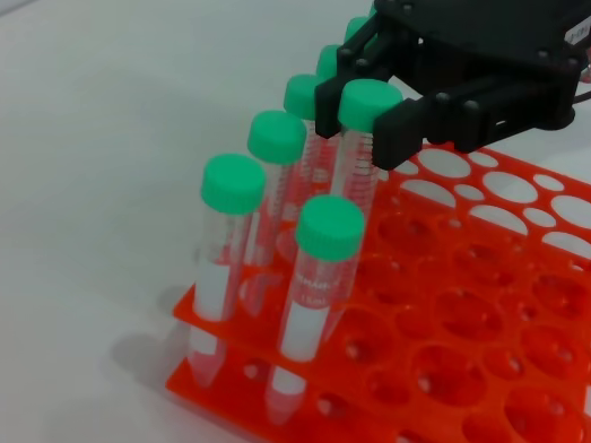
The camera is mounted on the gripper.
How far back from the lens is the tube at column 359, row 153? Answer in cm. Just the number. 25.4
Of the spot at column 250, row 206 and the rack at column 476, row 342, which sits deeper in the scene? rack at column 476, row 342
Which is nearest the camera out of the spot at column 28, row 422 and the spot at column 133, row 255? spot at column 28, row 422
Nearer to camera: the spot at column 6, row 15, or the spot at column 583, row 427? spot at column 583, row 427
